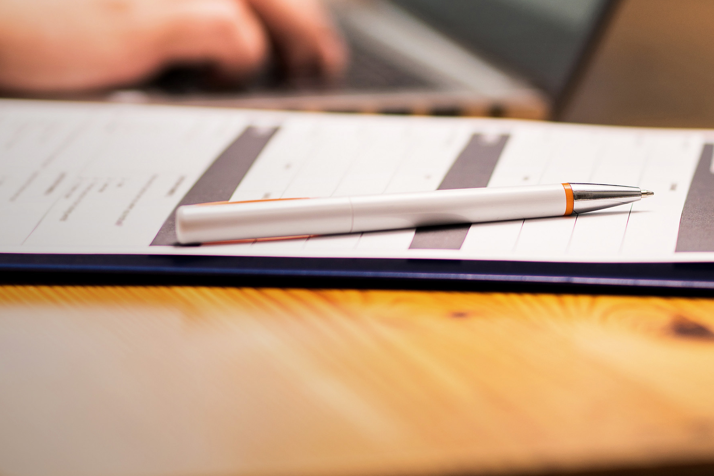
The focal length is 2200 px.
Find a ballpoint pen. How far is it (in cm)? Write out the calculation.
Pixel: (392, 211)
Opposite edges: (174, 225), (648, 192)
Apparent size = √((648 - 174)² + (225 - 192)²) = 475 px
Actual size ≈ 13.3 cm
Depth = focal length · actual size / apparent size = 2200 · 13.3 / 475 = 61.6 cm
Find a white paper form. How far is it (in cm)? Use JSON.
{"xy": [248, 156], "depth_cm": 68.2}
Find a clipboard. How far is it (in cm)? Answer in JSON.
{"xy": [264, 265], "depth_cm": 60.6}
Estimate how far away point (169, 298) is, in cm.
59.7
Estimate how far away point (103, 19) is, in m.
0.810
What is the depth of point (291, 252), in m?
0.609
